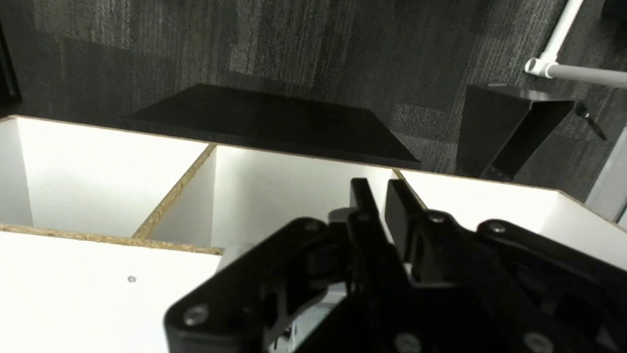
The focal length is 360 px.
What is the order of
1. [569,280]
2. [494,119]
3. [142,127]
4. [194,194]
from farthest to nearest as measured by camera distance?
[494,119] > [142,127] > [194,194] > [569,280]

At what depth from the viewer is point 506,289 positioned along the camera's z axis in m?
0.09

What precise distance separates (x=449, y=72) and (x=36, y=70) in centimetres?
114.2

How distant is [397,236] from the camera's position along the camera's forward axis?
15.0cm

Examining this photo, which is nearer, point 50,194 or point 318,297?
point 318,297

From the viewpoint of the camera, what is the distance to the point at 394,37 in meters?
0.98

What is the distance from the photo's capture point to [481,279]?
0.292 feet

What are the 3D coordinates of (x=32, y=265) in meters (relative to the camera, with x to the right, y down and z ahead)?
(-0.229, 0.071, 0.292)

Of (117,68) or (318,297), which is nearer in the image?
(318,297)

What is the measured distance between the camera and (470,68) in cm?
102.1

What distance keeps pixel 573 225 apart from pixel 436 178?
0.22m

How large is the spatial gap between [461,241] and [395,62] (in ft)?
3.21

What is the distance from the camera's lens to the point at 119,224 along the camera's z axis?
60.5 centimetres

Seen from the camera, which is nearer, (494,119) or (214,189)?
(214,189)

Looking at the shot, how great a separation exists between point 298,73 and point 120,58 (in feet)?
1.58

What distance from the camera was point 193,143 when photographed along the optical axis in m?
0.56

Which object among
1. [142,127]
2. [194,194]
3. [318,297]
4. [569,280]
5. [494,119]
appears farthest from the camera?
[494,119]

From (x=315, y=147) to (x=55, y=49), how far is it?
0.83m

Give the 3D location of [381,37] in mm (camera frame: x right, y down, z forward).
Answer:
(183, -383, 981)

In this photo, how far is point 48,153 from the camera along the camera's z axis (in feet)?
1.84

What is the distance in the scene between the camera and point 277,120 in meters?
0.73

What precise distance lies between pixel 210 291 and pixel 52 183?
0.63 m

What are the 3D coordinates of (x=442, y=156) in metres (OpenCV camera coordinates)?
(0.395, -0.068, 1.116)
